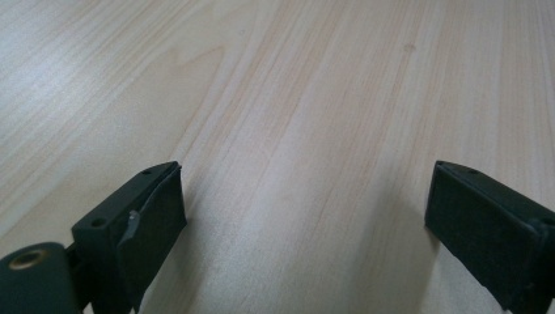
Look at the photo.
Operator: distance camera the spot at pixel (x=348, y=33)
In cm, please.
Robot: Approx. 15 cm.
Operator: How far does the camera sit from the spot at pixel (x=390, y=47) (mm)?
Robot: Approx. 142 mm.
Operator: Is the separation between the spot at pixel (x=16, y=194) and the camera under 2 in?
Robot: No.
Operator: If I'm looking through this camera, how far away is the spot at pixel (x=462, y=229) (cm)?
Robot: Approx. 7 cm.
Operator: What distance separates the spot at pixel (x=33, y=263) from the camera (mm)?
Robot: Approx. 51 mm.
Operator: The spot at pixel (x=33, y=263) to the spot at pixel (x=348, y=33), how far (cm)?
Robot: Approx. 15 cm.
